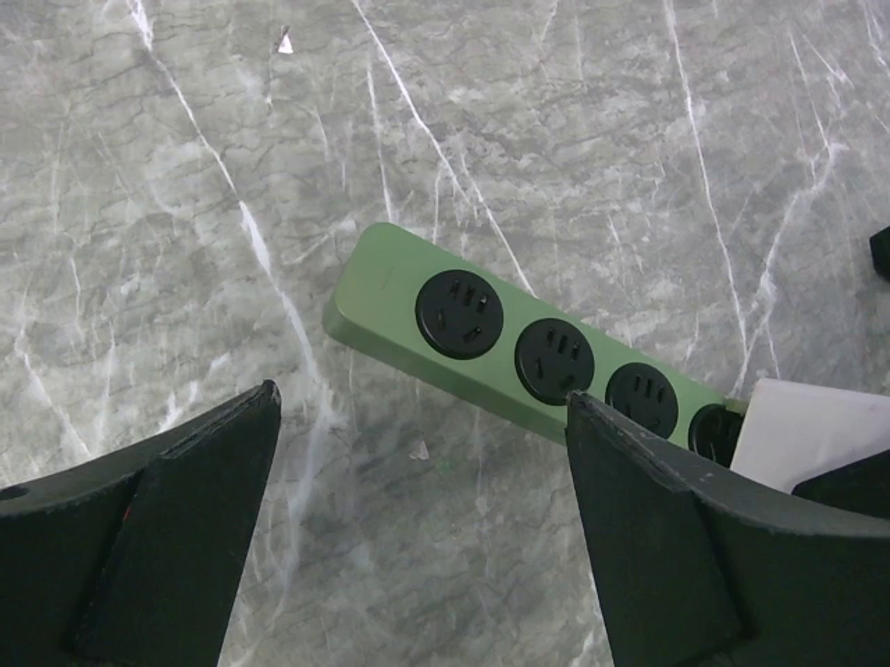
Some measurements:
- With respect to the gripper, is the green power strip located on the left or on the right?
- Left
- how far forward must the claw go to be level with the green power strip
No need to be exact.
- Approx. 56mm
